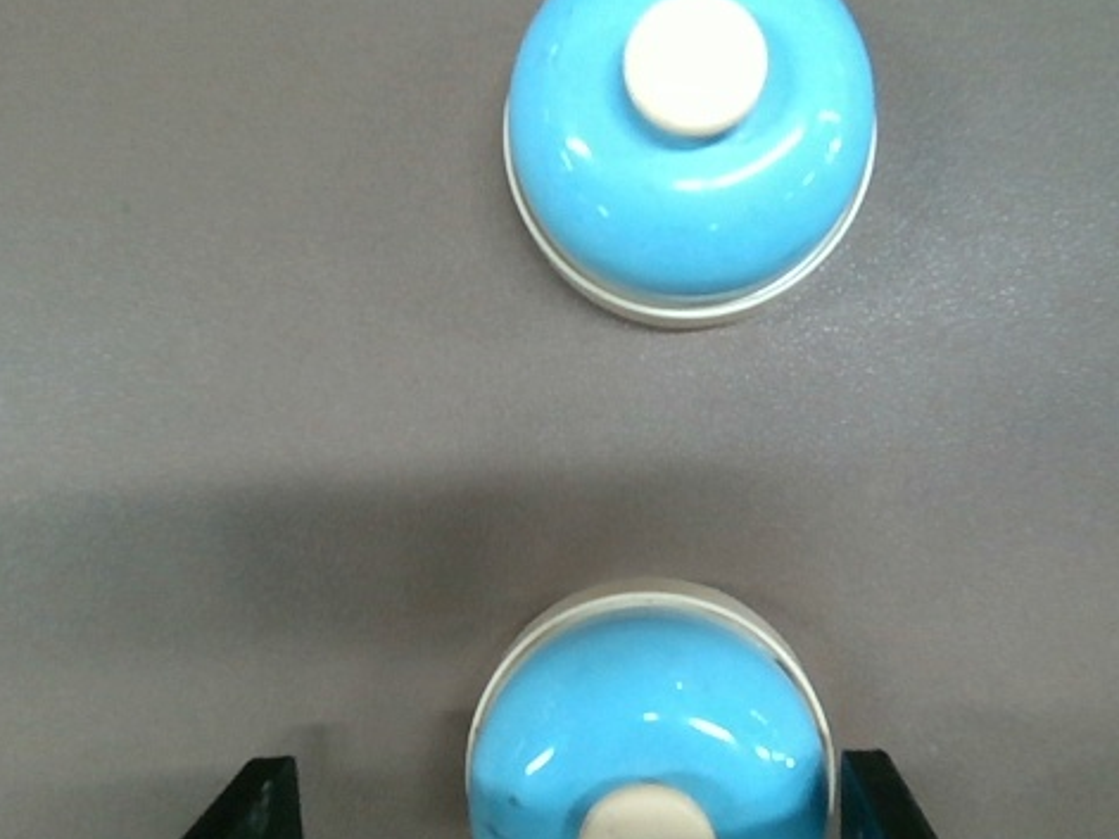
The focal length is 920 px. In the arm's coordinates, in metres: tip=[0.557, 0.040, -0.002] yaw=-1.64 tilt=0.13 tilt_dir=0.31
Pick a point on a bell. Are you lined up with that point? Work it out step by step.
Bell: pixel (649, 802)
Where the gripper would land: (569, 771)
Error right in the image ≈ 0.015 m
Error up in the image ≈ 0.006 m, after correcting for the viewing angle (in raw pixels, the point is below the landing spot)
Image right, in the arm's axes = (cos(yaw), sin(yaw)) = (cos(-1.64), sin(-1.64)) = (-0.069, -0.998)
Image up, in the arm's axes = (-sin(yaw), cos(yaw)) = (0.998, -0.069)
Move = error right · image right + error up · image up = 0.015 · (-0.069, -0.998) + 0.006 · (0.998, -0.069) = (0.005, -0.015) m
Target = tip + move = (0.557, 0.040) + (0.005, -0.015) = (0.562, 0.025) m
Distance to move = √(0.005² + (-0.015)²) = 0.016 m
Lined up (within 0.02 m)? 0.016 < 0.02, so yes
